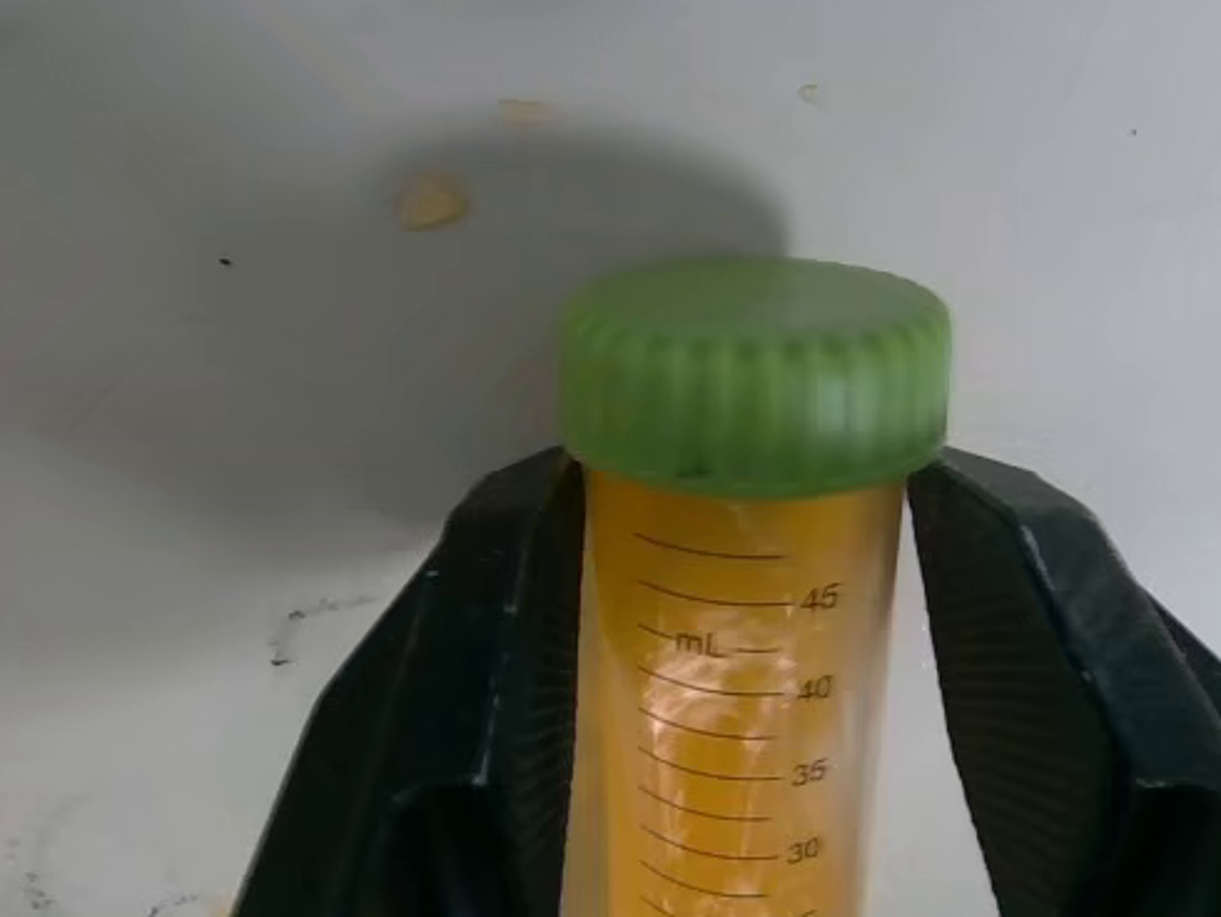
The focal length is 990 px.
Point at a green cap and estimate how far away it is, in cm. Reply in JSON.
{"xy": [721, 377], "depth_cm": 8.1}
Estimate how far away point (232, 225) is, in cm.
8.9
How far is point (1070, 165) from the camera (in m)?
0.107
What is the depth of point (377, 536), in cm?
10.0
